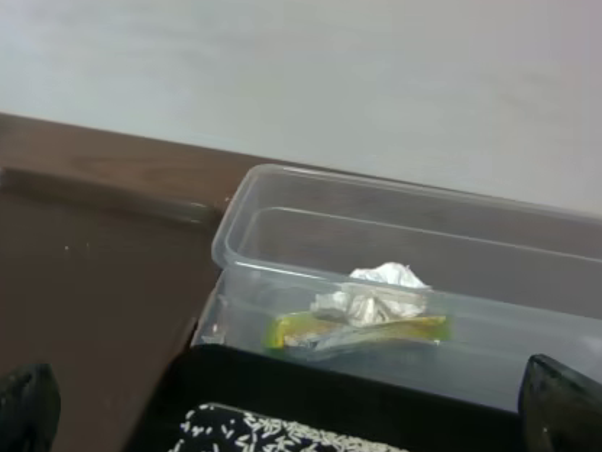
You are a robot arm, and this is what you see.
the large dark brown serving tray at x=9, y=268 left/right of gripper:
Left
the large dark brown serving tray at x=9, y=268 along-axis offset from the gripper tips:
9.8 inches
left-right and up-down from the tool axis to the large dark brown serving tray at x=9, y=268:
8.5 inches to the left, then 4.4 inches down
